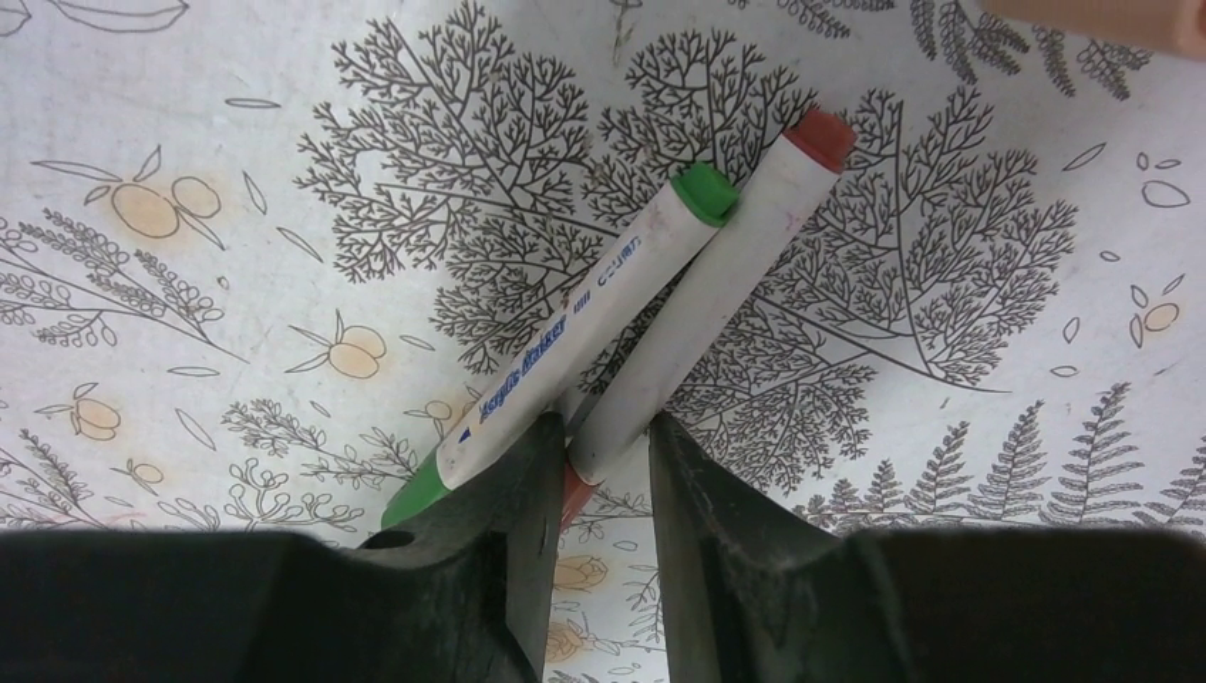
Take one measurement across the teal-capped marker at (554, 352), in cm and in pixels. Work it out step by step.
Actual span ≈ 1.2 cm
Edges: (537, 336), (577, 374)
Apparent span = √((577 - 537)² + (374 - 336)²) = 55 px
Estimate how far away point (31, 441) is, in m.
0.149
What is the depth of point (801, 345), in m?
0.139
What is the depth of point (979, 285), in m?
0.131
